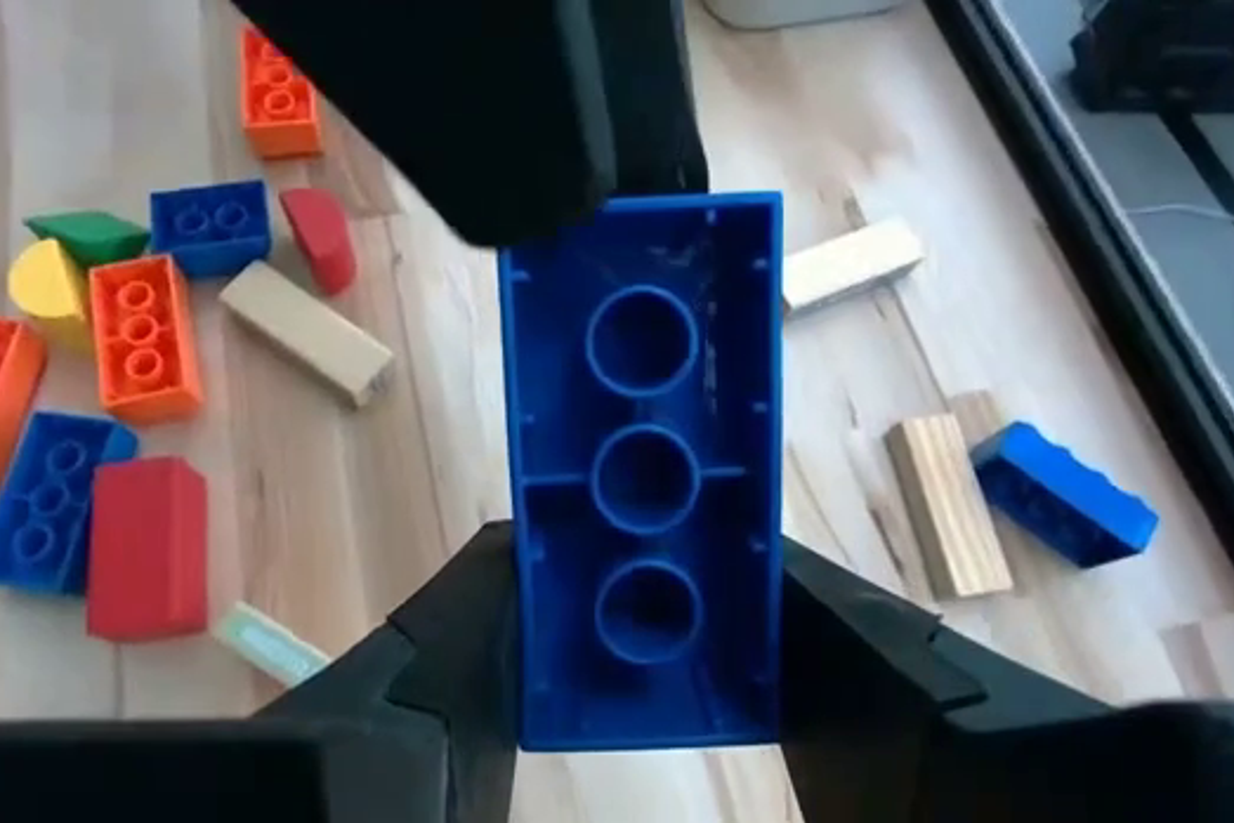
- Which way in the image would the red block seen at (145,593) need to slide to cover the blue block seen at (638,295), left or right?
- right
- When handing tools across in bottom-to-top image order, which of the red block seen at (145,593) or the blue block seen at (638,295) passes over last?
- the blue block
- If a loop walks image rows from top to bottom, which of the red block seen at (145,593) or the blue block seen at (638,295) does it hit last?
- the red block
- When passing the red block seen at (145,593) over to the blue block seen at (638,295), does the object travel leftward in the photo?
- no
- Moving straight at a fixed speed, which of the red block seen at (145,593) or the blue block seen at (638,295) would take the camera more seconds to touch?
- the red block
